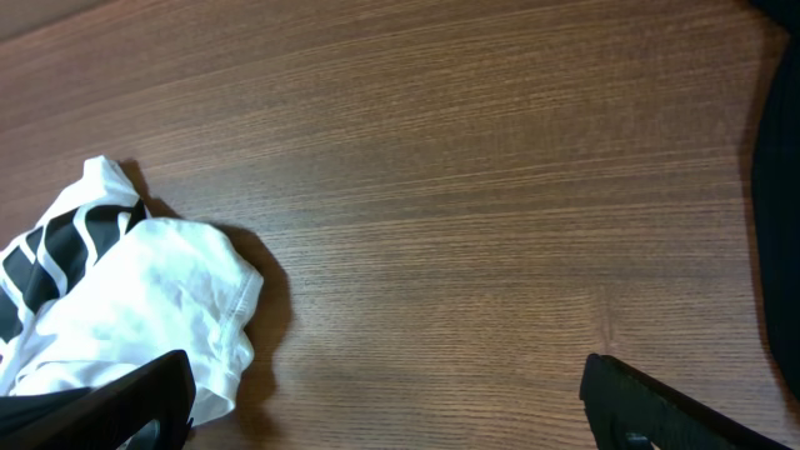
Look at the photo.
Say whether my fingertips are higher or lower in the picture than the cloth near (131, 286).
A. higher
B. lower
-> B.
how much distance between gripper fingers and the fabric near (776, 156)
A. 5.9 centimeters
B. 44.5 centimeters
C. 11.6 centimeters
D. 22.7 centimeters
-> D.
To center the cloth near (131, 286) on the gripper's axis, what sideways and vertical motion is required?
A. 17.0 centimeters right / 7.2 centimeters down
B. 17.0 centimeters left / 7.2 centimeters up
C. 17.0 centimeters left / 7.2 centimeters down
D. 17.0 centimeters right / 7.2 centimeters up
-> C.
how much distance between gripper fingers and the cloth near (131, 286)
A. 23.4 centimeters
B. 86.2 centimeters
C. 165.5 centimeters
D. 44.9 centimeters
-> A.
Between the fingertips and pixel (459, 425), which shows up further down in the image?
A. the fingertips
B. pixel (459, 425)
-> B.
